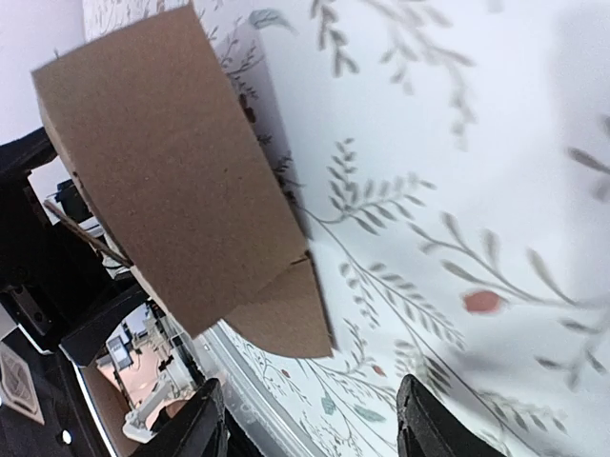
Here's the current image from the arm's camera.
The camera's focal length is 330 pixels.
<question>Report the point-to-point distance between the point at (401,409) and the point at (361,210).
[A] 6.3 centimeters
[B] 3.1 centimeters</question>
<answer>A</answer>
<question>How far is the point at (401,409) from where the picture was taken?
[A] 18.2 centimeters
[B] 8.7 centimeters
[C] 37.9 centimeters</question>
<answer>B</answer>
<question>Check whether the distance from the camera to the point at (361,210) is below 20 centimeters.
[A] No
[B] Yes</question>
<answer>B</answer>
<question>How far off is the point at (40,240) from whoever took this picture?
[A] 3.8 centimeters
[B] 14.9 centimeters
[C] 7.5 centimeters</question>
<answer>B</answer>
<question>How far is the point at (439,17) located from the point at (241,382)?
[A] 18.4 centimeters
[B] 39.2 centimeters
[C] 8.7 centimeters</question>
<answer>B</answer>
